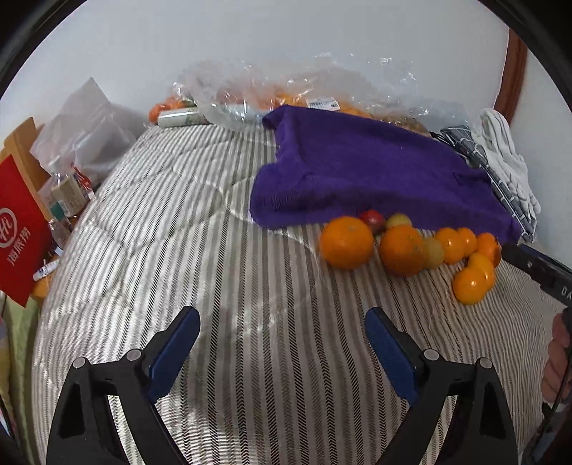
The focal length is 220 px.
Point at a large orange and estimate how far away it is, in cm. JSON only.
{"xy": [346, 239], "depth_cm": 14.1}
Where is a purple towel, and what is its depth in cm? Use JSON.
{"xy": [338, 164], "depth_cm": 24.1}
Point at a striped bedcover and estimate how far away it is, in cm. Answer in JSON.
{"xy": [282, 378], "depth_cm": 10.7}
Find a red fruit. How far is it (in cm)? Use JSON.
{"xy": [372, 218], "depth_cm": 16.7}
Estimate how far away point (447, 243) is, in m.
0.159
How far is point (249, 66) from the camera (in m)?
0.289
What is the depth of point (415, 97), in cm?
31.3
